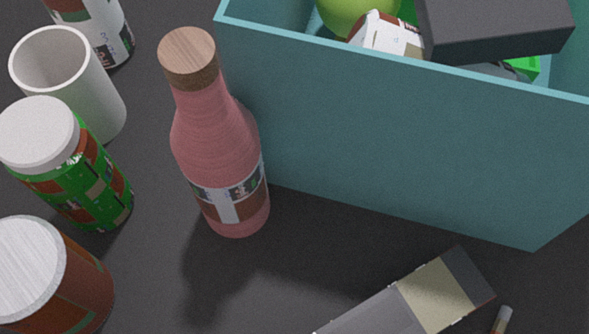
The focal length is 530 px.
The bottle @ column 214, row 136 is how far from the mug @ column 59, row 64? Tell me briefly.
Looks like 0.247 m.

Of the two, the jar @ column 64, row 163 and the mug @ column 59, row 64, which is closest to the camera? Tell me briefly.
The jar.

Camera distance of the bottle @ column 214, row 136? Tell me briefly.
About 0.327 m from the camera.

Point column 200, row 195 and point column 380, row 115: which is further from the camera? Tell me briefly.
point column 200, row 195

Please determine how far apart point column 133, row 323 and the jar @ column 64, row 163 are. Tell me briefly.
Best guess: 0.155 m.

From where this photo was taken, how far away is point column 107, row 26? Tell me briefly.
Depth: 0.502 m.

